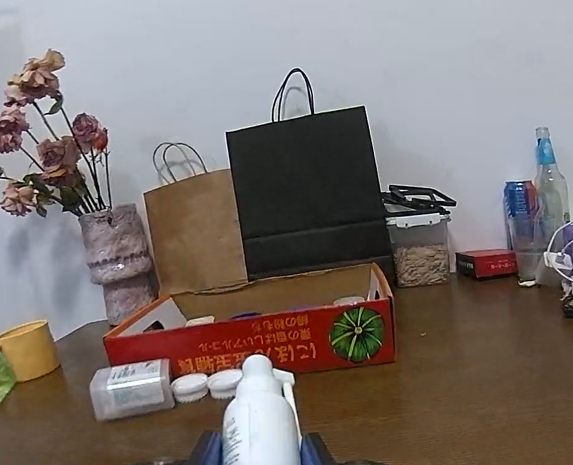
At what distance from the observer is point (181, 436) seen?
0.367 metres

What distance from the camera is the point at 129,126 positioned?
3.121 ft

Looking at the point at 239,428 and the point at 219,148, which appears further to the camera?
the point at 219,148

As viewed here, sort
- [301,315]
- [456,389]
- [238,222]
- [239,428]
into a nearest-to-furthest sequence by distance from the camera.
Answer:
[239,428] < [456,389] < [301,315] < [238,222]

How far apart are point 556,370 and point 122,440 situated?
1.369 ft

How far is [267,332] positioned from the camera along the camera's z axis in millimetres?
467

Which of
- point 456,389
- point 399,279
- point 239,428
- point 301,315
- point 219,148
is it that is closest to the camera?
point 239,428

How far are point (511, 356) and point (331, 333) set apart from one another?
191mm

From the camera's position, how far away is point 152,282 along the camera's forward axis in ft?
3.041

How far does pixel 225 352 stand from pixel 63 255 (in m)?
0.725

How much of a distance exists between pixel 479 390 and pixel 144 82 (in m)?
0.882

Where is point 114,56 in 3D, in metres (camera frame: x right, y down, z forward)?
(-0.377, -0.419, 0.941)

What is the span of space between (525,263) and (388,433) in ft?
1.682

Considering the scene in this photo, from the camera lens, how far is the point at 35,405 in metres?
0.499

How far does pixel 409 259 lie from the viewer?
0.780 m

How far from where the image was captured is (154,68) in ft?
3.046

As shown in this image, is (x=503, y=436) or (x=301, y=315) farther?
(x=301, y=315)

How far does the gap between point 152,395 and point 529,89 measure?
0.861 meters

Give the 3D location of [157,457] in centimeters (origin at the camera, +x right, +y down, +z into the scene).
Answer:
(-10.7, 18.3, 33.4)

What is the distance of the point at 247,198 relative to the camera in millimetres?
814

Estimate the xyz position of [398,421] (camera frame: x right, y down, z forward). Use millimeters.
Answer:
(92, 147, 335)

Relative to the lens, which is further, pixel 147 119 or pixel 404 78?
pixel 147 119

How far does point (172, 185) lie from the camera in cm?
90.3
